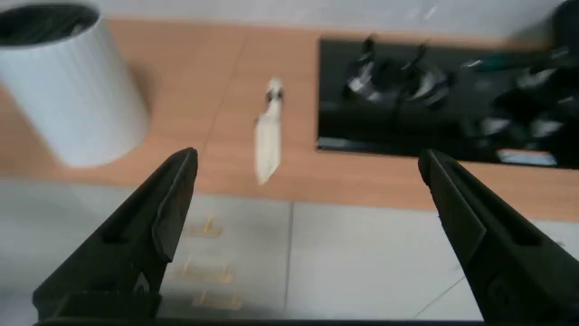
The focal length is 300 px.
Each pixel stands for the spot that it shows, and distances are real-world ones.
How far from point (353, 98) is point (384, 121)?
87mm

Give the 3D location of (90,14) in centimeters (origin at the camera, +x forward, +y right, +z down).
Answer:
(40.1, -27.1, -20.5)

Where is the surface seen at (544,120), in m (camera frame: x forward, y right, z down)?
(0.582, 0.506, -0.084)

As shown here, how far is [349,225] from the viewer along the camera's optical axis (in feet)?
1.781

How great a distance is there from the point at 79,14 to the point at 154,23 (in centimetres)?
45.7

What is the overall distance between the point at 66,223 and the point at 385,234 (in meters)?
0.658

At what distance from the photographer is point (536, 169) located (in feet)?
1.699

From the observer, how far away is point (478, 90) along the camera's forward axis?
65.5cm

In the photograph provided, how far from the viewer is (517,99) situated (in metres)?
0.637

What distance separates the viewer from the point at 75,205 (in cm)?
55.3

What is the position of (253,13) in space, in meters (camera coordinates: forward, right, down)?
(0.826, -0.098, -0.421)

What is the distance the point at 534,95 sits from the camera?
2.064 ft

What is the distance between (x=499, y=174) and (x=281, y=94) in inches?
16.51

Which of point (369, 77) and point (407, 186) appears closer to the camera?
point (407, 186)

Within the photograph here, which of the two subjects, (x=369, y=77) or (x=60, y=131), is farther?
(x=369, y=77)

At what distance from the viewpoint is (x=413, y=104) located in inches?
24.26

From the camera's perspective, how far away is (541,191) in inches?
19.33

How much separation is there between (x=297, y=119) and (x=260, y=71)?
17.8 centimetres

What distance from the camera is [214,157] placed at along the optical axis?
50.0 cm

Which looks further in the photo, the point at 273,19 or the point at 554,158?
the point at 273,19

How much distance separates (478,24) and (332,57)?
443 millimetres
